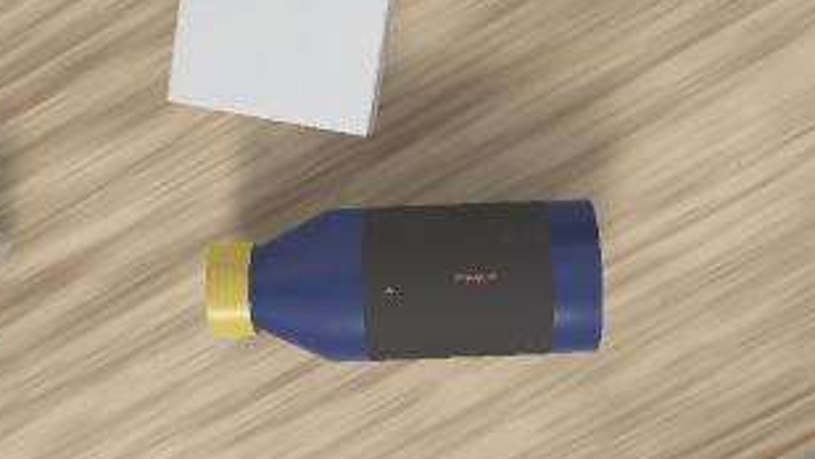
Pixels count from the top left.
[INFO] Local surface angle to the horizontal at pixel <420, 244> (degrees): 42 degrees
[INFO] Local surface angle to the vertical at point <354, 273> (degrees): 69 degrees
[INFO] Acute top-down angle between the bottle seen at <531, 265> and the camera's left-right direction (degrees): 3 degrees
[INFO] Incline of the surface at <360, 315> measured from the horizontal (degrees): 9 degrees
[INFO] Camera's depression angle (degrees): 79 degrees
